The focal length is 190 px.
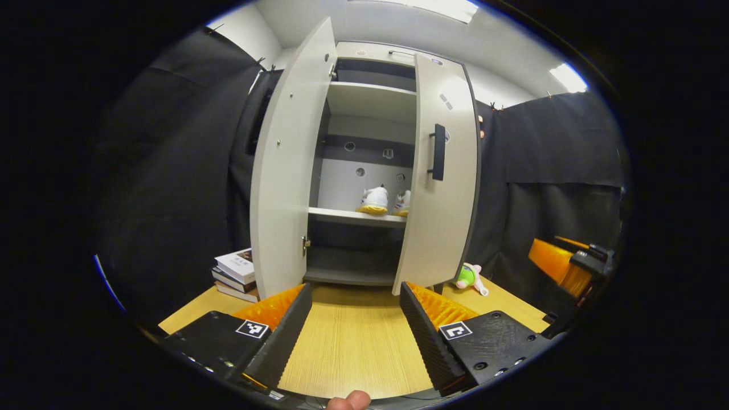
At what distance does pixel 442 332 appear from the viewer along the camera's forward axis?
63 mm

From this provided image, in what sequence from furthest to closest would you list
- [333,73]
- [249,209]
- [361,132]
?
[249,209] > [361,132] > [333,73]

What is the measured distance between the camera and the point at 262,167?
0.661 feet

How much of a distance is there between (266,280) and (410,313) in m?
0.221

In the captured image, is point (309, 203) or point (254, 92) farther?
point (254, 92)

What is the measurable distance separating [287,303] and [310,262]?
0.455 m

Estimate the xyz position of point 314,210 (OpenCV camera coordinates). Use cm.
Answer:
(-12.2, 0.7, 44.9)

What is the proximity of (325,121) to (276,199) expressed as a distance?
43.7 cm

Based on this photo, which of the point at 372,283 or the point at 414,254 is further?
the point at 372,283

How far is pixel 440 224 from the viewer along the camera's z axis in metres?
0.378

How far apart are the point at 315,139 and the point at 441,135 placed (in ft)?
1.007

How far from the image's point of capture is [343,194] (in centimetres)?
69.9

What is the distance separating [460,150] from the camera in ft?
1.254

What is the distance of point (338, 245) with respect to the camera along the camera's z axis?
717mm

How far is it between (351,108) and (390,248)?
2.136 ft

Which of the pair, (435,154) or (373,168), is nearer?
(435,154)

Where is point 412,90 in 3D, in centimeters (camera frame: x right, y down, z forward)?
(21.2, -55.9, 59.6)

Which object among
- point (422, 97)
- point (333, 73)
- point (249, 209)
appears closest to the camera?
point (422, 97)

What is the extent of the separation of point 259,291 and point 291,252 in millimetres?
139

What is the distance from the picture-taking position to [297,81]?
221 mm

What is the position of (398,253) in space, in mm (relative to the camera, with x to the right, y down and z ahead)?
(141, 204, 682)

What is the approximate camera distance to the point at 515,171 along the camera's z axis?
2.723 feet

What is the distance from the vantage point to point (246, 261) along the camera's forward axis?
0.500 m
